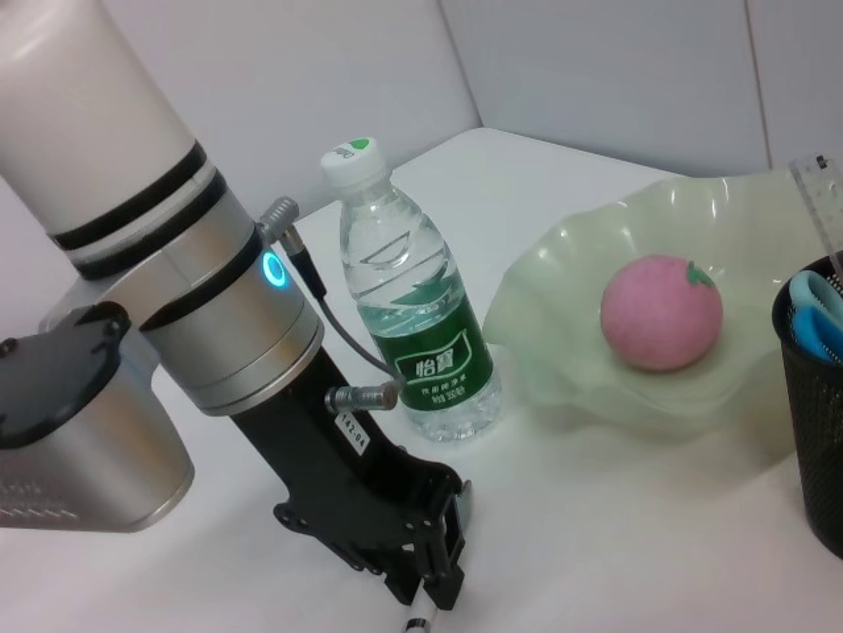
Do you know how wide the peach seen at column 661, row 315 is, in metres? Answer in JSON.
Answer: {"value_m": 0.063}
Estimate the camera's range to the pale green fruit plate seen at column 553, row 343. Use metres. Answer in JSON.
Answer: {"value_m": 0.469}
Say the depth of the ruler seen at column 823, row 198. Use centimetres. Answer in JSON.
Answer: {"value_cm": 30.1}
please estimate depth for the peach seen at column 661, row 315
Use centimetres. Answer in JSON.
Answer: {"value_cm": 41.9}
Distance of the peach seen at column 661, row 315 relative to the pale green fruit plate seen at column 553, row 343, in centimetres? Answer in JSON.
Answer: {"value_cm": 7.2}
